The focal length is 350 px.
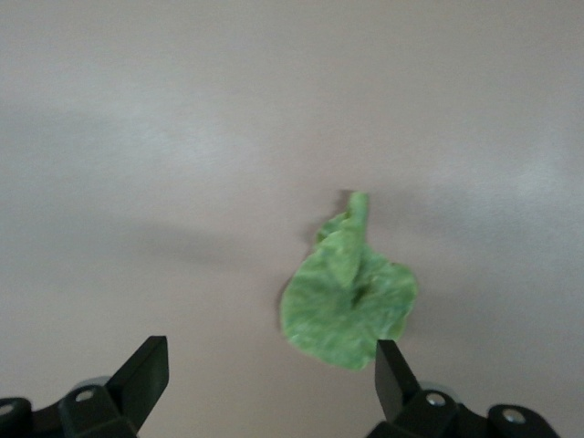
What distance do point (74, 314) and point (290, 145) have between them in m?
0.24

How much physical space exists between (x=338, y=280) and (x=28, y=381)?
30.0cm

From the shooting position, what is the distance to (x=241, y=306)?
0.31m

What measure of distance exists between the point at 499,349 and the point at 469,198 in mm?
136

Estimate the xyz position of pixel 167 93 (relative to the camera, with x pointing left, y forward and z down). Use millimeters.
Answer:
(103, 285, -105)

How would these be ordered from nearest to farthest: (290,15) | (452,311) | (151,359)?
(151,359) < (290,15) < (452,311)

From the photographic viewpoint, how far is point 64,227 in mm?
303

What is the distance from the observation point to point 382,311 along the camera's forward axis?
29.5 cm

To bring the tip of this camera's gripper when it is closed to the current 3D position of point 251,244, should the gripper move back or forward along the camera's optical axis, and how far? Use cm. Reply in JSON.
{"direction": "forward", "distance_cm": 13.5}

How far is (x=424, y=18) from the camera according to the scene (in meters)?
0.27

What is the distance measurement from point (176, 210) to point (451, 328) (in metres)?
0.26

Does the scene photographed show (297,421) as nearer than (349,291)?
No

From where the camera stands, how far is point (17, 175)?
298 millimetres

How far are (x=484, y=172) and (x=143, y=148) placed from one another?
0.28m

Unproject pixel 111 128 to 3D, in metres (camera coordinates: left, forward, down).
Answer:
(0.151, 0.290, -0.078)

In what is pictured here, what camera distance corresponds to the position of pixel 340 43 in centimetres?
27.5

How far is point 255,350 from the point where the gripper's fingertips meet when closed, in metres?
0.16

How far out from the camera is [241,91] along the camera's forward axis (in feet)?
0.93

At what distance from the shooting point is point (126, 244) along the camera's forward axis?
30.3cm

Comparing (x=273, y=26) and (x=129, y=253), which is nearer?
(x=273, y=26)

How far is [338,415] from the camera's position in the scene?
12.53 inches

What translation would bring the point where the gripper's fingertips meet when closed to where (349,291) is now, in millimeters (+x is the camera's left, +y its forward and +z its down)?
(-55, 127, -6)

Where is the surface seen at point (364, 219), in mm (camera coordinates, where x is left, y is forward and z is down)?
(-56, 283, -3)

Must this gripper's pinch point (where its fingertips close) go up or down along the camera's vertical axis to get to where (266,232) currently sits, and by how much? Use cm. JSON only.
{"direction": "up", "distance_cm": 5.4}

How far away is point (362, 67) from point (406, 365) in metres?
0.23

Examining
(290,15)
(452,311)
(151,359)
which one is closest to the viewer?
(151,359)
